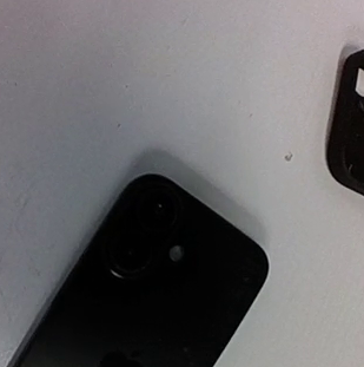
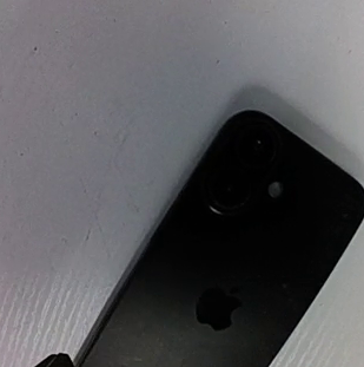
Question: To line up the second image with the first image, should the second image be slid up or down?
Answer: Down

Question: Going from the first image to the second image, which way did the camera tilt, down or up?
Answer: Down

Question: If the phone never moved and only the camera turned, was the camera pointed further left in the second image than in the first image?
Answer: Yes

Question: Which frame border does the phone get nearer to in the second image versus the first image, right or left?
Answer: Right

